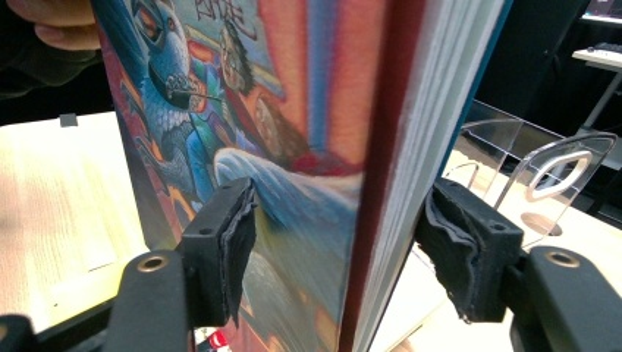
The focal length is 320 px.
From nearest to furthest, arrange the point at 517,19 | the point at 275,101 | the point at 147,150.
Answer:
the point at 275,101 < the point at 147,150 < the point at 517,19

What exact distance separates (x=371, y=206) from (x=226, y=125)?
51 millimetres

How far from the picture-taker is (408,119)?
0.073 metres

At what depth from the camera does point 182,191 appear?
177mm

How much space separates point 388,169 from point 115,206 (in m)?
0.341

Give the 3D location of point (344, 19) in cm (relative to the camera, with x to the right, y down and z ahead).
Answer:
(0.8, -3.5, 7.1)

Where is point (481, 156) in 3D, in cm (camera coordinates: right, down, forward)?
(19.4, -2.2, 35.8)

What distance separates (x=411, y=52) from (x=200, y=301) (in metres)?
0.070

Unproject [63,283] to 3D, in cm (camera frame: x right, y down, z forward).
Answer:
(-19.6, 8.6, 25.2)

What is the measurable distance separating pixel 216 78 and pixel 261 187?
1.38 inches

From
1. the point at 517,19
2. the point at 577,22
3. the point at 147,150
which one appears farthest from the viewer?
the point at 517,19

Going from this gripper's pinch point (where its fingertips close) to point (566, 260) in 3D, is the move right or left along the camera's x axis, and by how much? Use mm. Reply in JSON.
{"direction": "right", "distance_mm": 43}

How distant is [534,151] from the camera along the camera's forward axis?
0.746 ft

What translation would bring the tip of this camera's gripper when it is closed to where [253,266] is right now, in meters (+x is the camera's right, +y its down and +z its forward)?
(-0.033, 0.032, 0.022)

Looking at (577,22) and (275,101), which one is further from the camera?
(577,22)

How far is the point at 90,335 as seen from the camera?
0.202 ft

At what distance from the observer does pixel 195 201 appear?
6.64 inches

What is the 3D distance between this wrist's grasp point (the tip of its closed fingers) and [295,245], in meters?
0.023

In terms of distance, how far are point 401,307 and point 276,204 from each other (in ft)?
0.723

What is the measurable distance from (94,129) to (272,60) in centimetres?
48.5

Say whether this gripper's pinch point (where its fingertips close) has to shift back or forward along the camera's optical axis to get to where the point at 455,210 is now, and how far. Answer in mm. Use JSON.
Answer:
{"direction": "back", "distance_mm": 32}

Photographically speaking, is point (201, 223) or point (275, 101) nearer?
point (201, 223)

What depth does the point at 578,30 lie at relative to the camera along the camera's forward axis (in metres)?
1.327

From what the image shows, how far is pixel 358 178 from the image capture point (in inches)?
3.30

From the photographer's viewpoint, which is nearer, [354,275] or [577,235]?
[354,275]

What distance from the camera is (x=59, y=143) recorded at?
42.3 centimetres

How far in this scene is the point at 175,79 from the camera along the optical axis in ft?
0.413
